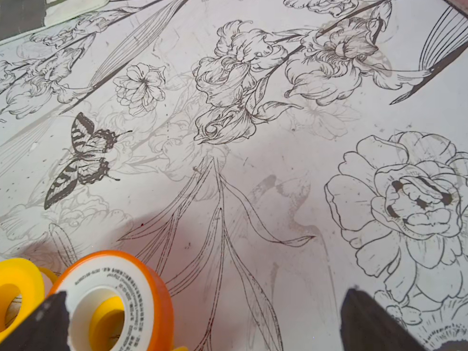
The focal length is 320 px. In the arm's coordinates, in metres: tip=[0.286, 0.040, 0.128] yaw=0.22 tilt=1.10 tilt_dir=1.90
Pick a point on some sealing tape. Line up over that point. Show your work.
Sealing tape: at (14, 278)
Spot straight below the gripper: (248, 345)
Gap right in the picture ≈ -0.152 m
Gap up in the picture ≈ 0.034 m
Picture right, in the arm's axes = (cos(yaw), sin(yaw)) = (cos(0.22), sin(0.22)) = (0.976, 0.218)
Picture up, in the arm's axes = (-sin(yaw), cos(yaw)) = (-0.218, 0.976)
Move = gap right * picture right + gap up * picture up = -0.152 * (0.976, 0.218) + 0.034 * (-0.218, 0.976) = (-0.156, 0.000) m
Target = tip + move = (0.286, 0.040) + (-0.156, 0.000) = (0.130, 0.040) m
Distance to move = sqrt((-0.156)^2 + 0.000^2) = 0.156 m
Lined up before moving (within 0.02 m)? 0.156 >= 0.02, so no
